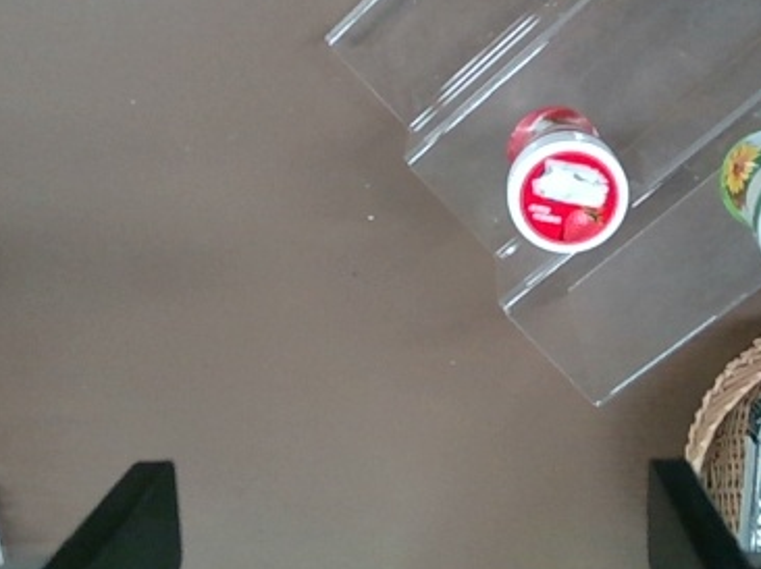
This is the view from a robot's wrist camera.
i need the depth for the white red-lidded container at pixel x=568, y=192 I'd say 364 millimeters.
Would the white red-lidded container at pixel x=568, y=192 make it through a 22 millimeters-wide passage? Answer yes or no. No
